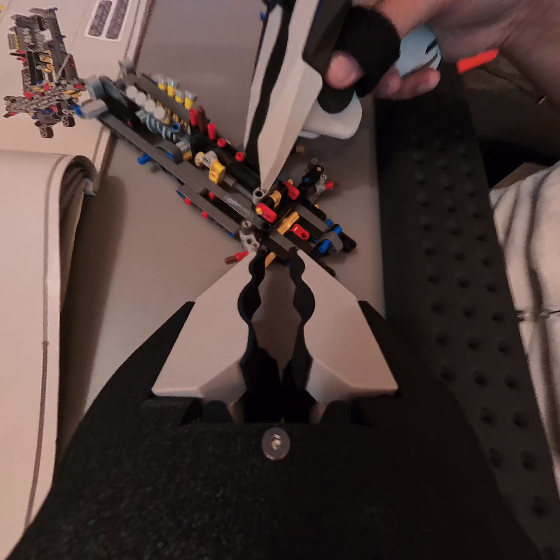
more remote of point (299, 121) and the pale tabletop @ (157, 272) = the pale tabletop @ (157, 272)
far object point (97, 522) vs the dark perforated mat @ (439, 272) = the dark perforated mat @ (439, 272)
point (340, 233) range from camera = 0.171 m
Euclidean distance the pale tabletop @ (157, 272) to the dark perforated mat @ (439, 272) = 0.199 m
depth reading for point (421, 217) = 0.185 m
